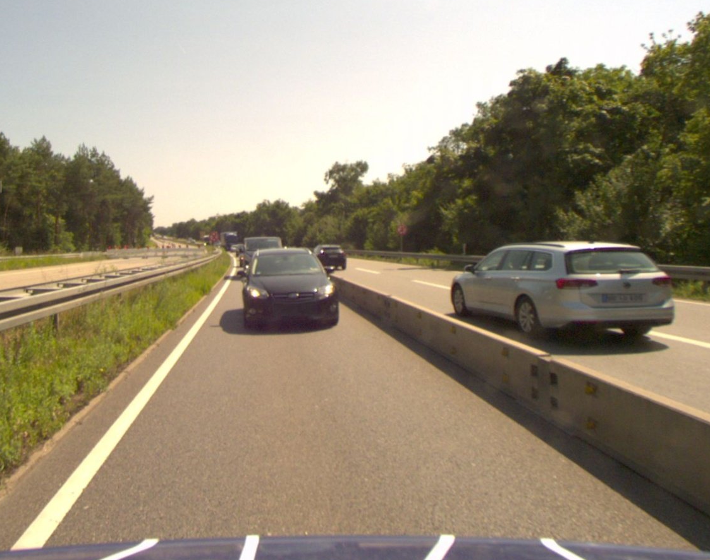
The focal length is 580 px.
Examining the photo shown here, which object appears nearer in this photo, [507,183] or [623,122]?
[623,122]

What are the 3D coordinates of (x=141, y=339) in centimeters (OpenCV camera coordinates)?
(-332, 93, 846)

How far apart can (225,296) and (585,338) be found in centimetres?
1262

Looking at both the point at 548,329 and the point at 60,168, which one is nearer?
the point at 548,329

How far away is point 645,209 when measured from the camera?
2397 centimetres

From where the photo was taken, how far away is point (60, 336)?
7.53 m

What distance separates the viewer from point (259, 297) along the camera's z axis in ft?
34.8

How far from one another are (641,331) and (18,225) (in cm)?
7690

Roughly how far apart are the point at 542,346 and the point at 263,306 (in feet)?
14.8

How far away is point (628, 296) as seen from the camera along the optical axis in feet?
23.3

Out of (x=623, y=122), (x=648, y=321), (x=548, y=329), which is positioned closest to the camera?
(x=648, y=321)

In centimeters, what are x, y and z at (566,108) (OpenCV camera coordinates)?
(1026, -877, 3111)

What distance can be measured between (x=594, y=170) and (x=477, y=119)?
121ft

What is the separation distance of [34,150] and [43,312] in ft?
232

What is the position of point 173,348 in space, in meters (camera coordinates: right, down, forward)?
(-3.08, 1.16, 9.29)

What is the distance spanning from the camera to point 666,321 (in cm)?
650

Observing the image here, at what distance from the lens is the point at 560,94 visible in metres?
30.7

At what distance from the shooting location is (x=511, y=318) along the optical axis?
9806 millimetres

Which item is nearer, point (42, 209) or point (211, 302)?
point (211, 302)

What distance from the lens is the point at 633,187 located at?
76.7 ft

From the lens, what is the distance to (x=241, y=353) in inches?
350

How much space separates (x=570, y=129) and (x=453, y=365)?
2839 cm

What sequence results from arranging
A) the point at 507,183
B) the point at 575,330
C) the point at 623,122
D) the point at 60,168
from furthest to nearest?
the point at 60,168 > the point at 507,183 > the point at 623,122 > the point at 575,330
